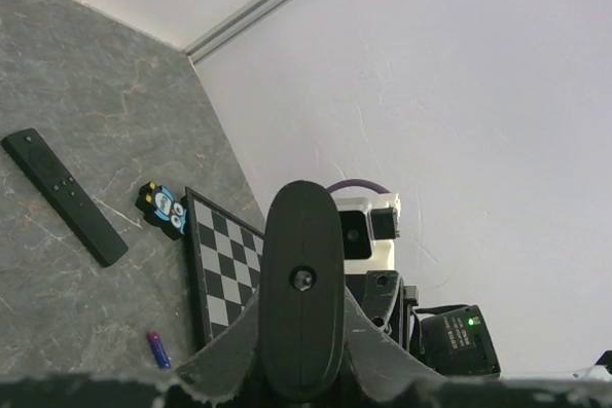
how long is the slim black remote control located at (25,146)
Use meters.
Answer:
About 0.149 m.
If you measured from the camera, would the checkerboard located at (224,244) or the slim black remote control located at (25,146) be closer?
Answer:
Pretty sure it's the slim black remote control.
